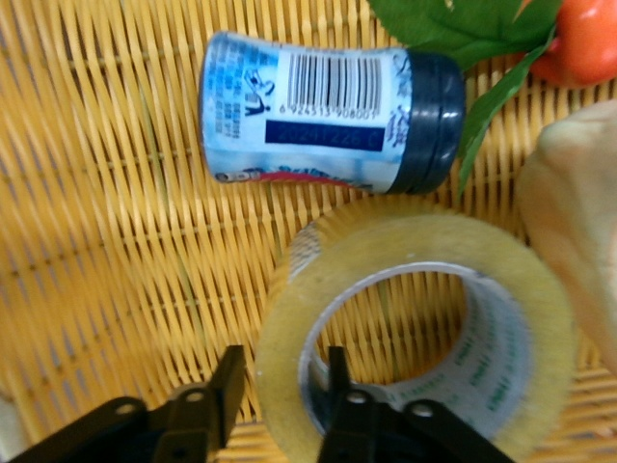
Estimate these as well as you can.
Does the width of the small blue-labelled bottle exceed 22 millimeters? yes
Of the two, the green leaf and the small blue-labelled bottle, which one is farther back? green leaf
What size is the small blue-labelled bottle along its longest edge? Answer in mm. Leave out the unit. 78
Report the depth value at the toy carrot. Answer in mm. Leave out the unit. 116
